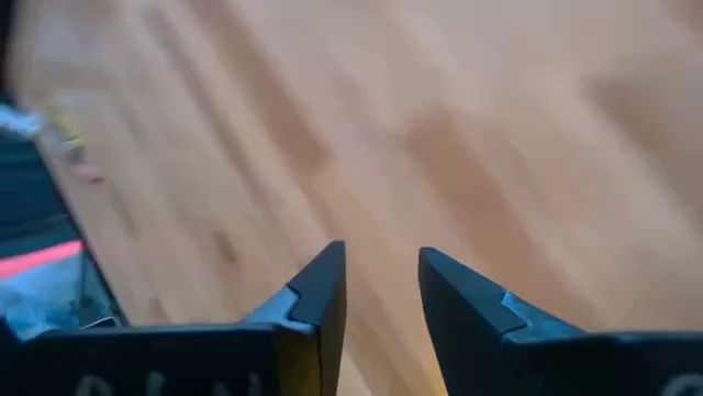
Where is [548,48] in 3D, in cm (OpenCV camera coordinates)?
(9.2, -7.2, 17.1)

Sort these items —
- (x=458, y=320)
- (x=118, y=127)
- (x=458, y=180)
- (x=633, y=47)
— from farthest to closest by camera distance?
(x=118, y=127), (x=458, y=180), (x=633, y=47), (x=458, y=320)

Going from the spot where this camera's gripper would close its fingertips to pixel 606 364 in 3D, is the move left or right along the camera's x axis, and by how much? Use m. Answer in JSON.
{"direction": "right", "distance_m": 0.016}

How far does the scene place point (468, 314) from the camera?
71mm

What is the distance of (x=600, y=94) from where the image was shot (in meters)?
0.163

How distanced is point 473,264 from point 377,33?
0.491ft

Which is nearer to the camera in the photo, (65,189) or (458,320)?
(458,320)

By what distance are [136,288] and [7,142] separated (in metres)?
0.333

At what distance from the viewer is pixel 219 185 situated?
1.042 ft

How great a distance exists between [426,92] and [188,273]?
30.4cm

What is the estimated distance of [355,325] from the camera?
0.265m

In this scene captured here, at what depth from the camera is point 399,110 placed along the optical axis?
216 millimetres

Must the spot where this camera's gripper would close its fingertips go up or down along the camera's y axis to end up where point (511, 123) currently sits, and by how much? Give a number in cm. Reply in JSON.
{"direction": "up", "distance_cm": 5.7}

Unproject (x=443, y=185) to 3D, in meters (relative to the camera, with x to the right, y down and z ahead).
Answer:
(0.050, -0.007, 0.211)

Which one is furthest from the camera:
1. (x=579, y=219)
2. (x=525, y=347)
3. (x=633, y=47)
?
(x=579, y=219)

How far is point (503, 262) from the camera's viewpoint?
20.1cm

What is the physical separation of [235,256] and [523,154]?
25.4 centimetres

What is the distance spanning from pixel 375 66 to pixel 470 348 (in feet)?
0.610

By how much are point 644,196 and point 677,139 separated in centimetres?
2.7

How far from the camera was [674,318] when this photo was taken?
16.4 cm

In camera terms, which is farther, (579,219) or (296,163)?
(296,163)

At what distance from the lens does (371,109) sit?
22.6 cm

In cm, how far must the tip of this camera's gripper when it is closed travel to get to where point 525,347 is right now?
5.8

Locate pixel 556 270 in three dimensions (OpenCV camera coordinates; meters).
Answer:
(0.104, 0.038, 0.187)

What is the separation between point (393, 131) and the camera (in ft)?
0.725

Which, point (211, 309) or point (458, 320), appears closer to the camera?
point (458, 320)

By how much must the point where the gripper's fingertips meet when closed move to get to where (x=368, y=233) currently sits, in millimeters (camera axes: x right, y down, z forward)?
(-4, 6, 135)
